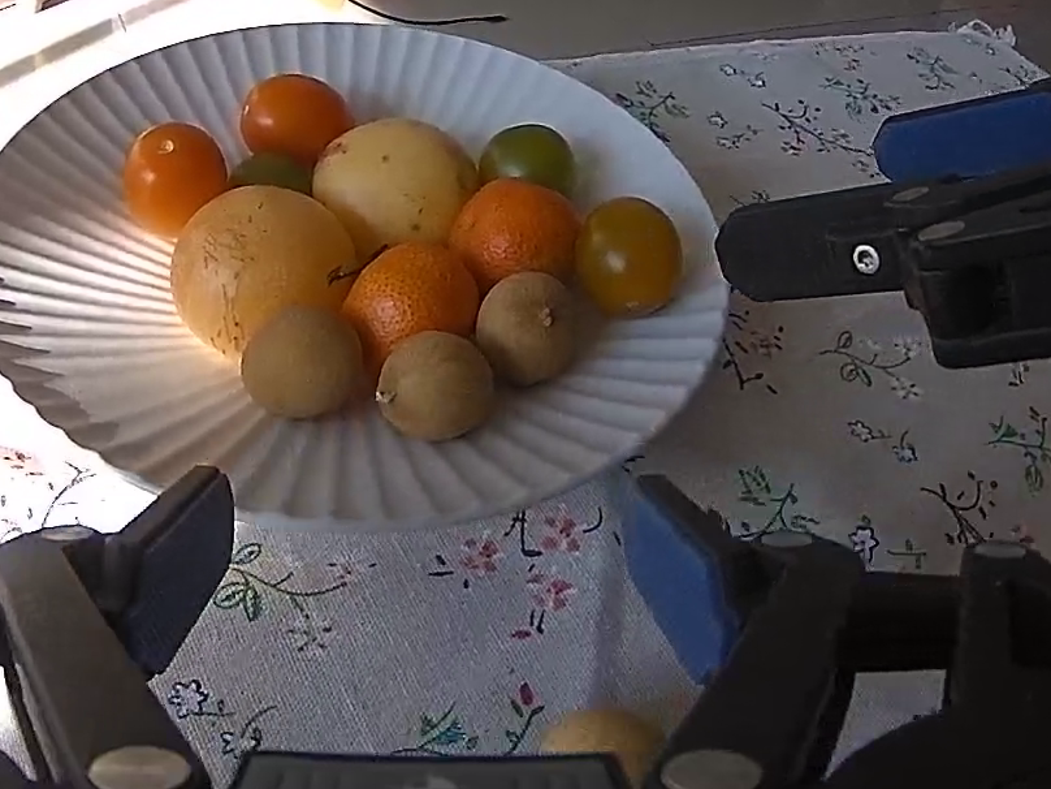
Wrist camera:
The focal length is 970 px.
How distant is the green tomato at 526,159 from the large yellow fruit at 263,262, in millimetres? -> approximately 84 millimetres
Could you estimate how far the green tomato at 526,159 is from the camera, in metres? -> approximately 0.272 metres
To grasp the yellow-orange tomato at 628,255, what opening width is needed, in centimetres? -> approximately 2.8 centimetres
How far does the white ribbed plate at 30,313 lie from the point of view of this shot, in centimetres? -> approximately 22.3 centimetres
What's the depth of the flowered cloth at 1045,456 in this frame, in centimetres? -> approximately 24.9 centimetres
